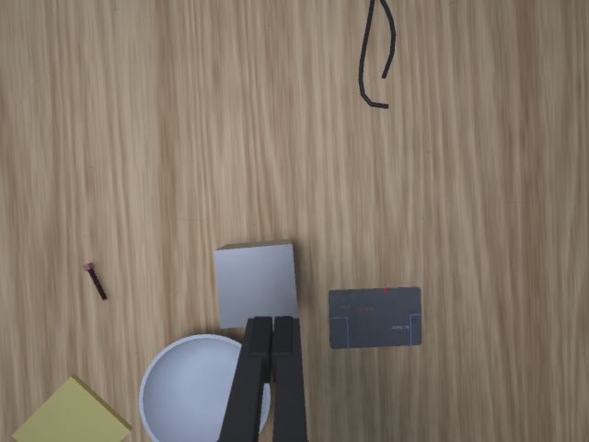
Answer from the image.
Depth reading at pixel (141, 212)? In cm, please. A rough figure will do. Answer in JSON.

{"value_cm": 29}

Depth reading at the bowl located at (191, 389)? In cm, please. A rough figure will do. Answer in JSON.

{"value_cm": 29}

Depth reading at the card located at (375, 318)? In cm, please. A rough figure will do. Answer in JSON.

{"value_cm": 30}

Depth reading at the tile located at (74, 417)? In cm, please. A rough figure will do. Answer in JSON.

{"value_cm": 28}

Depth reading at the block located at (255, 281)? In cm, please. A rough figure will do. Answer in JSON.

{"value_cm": 24}

